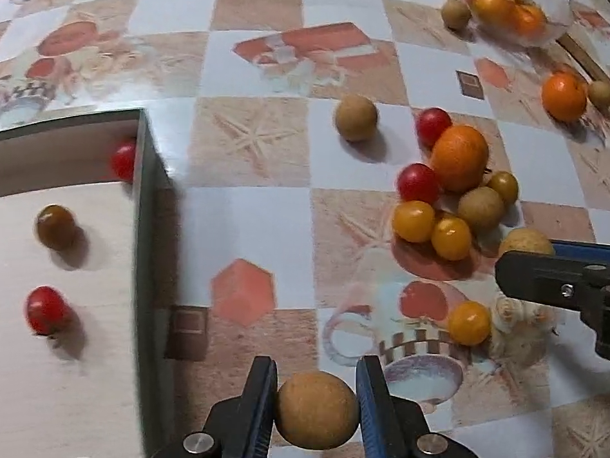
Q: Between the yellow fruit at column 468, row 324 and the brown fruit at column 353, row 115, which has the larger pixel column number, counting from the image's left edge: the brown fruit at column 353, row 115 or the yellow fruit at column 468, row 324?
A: the yellow fruit
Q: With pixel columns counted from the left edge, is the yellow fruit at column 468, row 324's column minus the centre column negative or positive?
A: positive
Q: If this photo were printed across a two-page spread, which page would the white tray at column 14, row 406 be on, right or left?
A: left
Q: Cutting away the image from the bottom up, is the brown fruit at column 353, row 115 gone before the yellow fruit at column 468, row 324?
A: no
